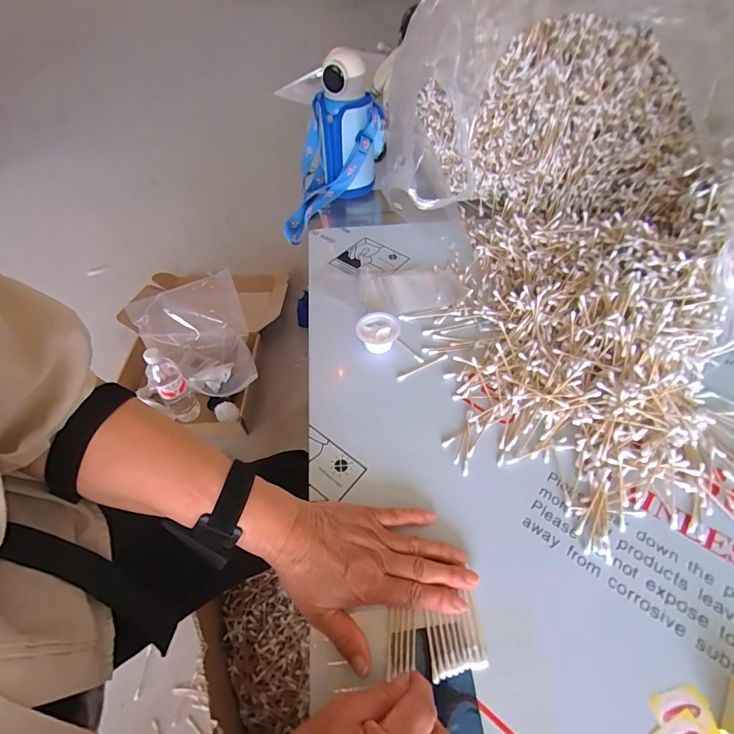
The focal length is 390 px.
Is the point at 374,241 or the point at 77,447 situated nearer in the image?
the point at 77,447

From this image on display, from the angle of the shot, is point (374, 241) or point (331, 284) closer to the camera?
point (331, 284)

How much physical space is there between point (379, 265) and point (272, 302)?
2.339 ft

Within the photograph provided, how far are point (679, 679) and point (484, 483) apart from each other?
0.20 metres

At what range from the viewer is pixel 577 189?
0.61m

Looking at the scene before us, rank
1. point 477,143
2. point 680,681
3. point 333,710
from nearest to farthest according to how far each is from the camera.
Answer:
point 333,710 → point 680,681 → point 477,143

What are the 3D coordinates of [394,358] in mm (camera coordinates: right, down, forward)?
(35, -10, 497)

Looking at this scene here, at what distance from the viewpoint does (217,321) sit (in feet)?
3.38

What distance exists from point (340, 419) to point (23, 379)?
0.28 m

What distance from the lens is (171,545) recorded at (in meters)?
0.35

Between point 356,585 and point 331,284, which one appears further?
point 331,284

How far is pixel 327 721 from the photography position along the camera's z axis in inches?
9.71

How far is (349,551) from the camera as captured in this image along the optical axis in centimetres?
33.0

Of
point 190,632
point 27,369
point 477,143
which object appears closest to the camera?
point 27,369

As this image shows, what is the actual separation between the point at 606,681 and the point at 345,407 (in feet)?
1.07

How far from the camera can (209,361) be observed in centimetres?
101.4

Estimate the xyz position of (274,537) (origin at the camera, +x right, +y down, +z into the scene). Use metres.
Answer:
(-0.075, 0.139, 0.322)

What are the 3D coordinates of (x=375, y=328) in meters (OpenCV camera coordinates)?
(0.011, -0.050, 0.503)

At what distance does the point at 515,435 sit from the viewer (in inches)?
16.70

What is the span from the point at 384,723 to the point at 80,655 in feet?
0.65

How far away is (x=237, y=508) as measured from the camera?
1.022 feet

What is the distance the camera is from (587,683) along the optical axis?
0.30 meters

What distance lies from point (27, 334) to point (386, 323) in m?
0.35
